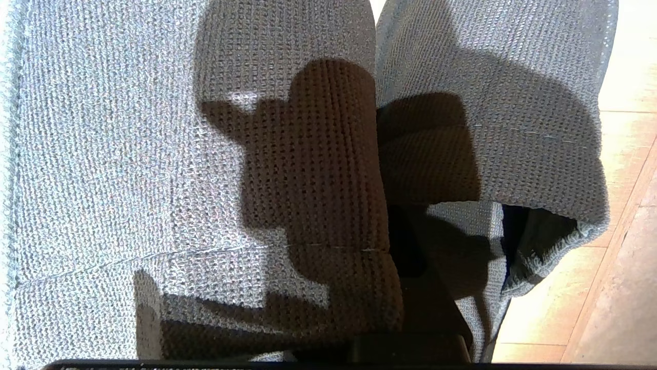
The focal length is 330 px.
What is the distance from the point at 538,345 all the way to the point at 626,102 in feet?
1.328

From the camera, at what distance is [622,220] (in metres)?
0.470

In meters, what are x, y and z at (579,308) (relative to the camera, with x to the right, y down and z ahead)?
(0.399, 0.197, 0.528)

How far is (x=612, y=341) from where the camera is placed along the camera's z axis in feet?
1.809

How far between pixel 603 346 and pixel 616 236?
0.216 meters

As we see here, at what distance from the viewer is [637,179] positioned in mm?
447

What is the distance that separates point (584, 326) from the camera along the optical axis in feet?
1.775

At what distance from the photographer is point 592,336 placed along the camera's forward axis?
21.56 inches

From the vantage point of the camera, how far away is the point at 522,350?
1.854 ft

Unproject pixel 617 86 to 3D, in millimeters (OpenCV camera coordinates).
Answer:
(346, -119, 398)

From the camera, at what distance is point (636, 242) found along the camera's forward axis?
18.98 inches

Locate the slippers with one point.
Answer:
(205, 153)

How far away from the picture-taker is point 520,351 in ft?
1.858
